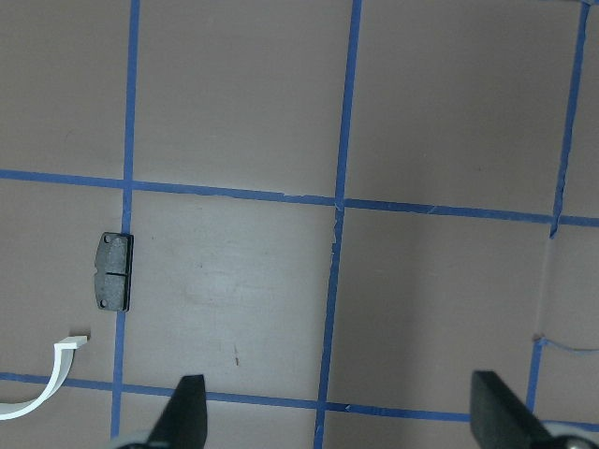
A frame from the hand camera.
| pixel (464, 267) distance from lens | 0.49 m |
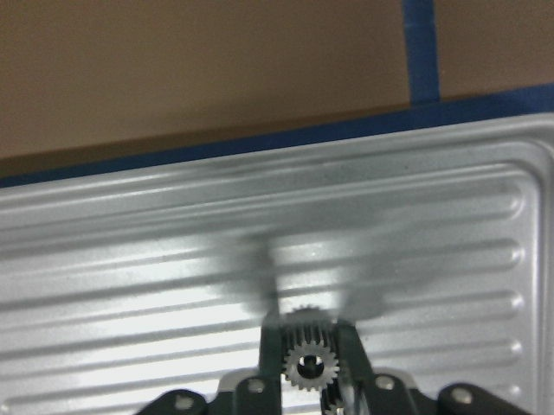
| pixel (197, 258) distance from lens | 0.14 m |
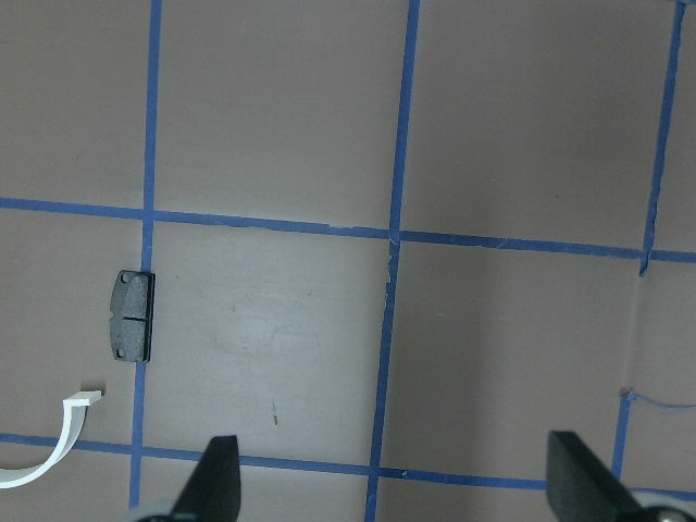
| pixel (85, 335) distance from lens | 0.50 m |
